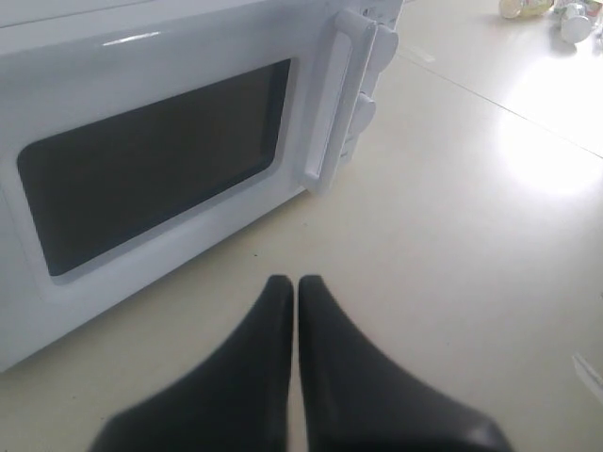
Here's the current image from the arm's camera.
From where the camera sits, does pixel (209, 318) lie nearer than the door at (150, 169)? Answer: no
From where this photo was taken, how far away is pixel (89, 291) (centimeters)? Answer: I'd estimate 36.5 cm.
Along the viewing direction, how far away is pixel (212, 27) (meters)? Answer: 0.307 m or so.
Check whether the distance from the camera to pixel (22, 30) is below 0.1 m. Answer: no
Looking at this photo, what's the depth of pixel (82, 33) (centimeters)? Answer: It's 25.4 cm away.
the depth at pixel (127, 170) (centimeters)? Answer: It's roughly 33.3 cm from the lens.
